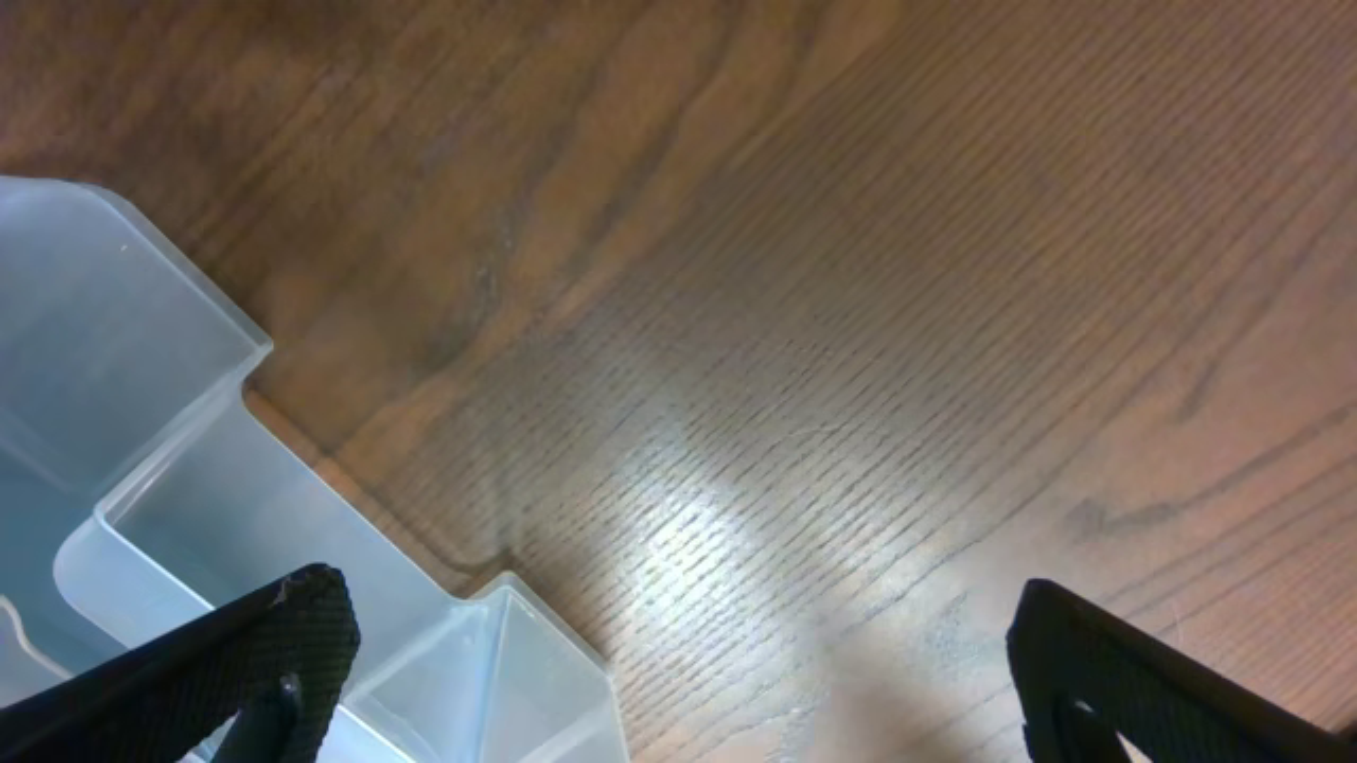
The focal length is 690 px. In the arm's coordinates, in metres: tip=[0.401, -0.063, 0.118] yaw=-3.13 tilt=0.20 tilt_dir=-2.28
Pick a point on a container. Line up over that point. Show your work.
Container: pixel (166, 509)
Going straight down, the gripper lands at: (619, 379)
Error right in the picture ≈ -0.141 m
Error up in the picture ≈ -0.038 m
Picture right, in the arm's axes = (cos(yaw), sin(yaw)) = (cos(-3.13), sin(-3.13)) = (-1.000, -0.012)
Picture up, in the arm's axes = (-sin(yaw), cos(yaw)) = (0.012, -1.000)
Move = error right × picture right + error up × picture up = -0.141 × (-1.000, -0.012) + (-0.038) × (0.012, -1.000) = (0.141, 0.040) m
Goal = tip + move = (0.401, -0.063) + (0.141, 0.040) = (0.542, -0.023) m
Length of the move = √(0.141² + 0.040²) = 0.147 m
Already lined up (within 0.02 m)? 0.147 ≥ 0.02, so no
